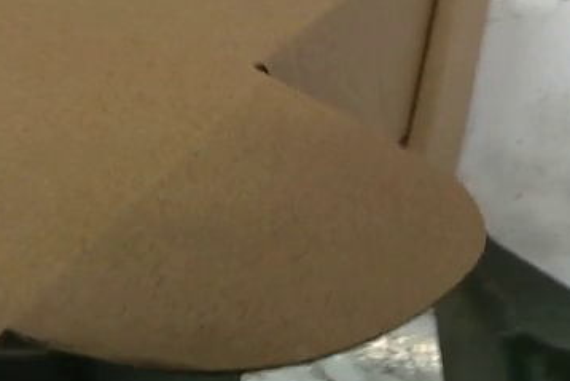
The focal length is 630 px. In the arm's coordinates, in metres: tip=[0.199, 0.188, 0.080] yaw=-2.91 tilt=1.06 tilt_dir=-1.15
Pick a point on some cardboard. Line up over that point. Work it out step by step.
Cardboard: pixel (137, 104)
Going straight down, the gripper lands at: (341, 210)
Error right in the image ≈ -0.011 m
Error up in the image ≈ 0.016 m
Image right, in the arm's axes = (cos(yaw), sin(yaw)) = (cos(-2.91), sin(-2.91)) = (-0.973, -0.230)
Image up, in the arm's axes = (-sin(yaw), cos(yaw)) = (0.230, -0.973)
Move = error right * image right + error up * image up = -0.011 * (-0.973, -0.230) + 0.016 * (0.230, -0.973) = (0.014, -0.013) m
New position = tip + move = (0.199, 0.188) + (0.014, -0.013) = (0.213, 0.175) m
Distance to move = sqrt(0.014^2 + (-0.013)^2) = 0.019 m
Lined up already (within 0.02 m)? 0.019 < 0.02, so yes
